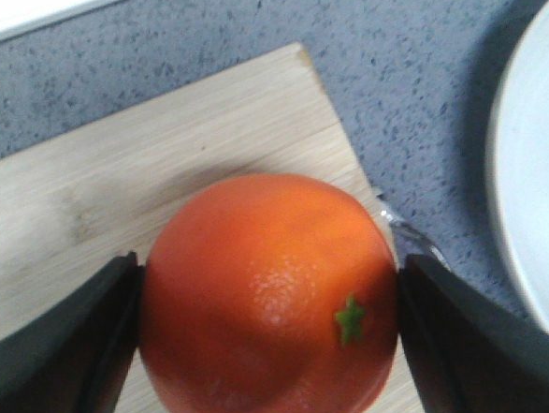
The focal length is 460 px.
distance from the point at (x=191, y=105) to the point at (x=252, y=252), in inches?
3.2 in
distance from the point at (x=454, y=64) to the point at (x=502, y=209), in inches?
2.7 in
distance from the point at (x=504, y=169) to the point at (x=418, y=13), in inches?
3.0 in
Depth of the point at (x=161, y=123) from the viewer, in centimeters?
15.8 cm
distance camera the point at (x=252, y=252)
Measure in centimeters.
9.6 cm
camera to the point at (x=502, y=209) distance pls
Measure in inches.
7.4 in
